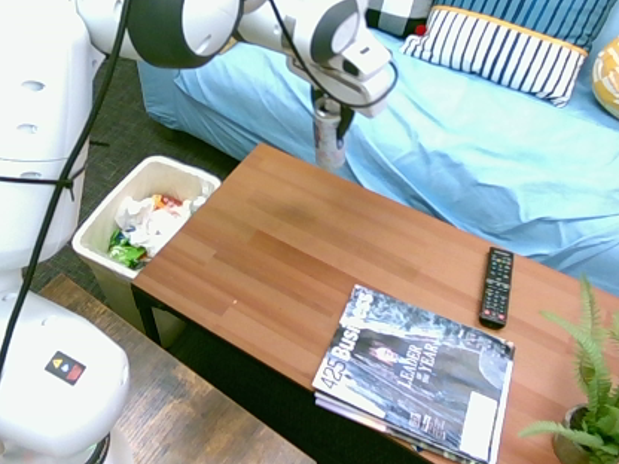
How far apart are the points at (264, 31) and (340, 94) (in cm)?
21.2
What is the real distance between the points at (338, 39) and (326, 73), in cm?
17.1
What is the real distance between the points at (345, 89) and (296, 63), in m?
0.115
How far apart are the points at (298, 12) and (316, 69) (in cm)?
21.1
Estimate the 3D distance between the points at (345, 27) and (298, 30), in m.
0.069
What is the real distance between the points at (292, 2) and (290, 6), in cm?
0.7
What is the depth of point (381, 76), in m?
0.896
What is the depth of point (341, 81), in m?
0.939
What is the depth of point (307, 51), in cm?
78.8
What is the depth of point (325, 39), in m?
0.773
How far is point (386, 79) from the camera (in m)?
0.903
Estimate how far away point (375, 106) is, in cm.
91.6
